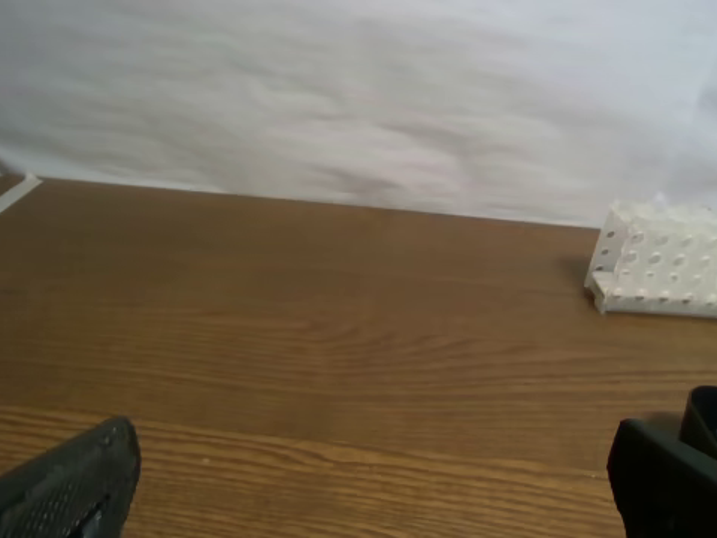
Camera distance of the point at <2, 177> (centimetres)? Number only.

67.8

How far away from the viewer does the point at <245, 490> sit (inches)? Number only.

10.9

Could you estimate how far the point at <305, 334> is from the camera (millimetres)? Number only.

405

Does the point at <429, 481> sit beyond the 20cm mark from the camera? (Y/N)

Y

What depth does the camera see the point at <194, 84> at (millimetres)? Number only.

590

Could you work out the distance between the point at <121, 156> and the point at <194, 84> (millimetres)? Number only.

151

